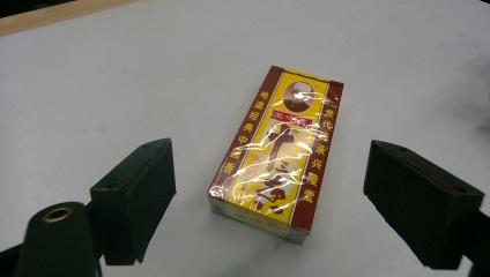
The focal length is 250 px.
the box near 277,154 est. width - 5.8 cm
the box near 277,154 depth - 15.2 cm
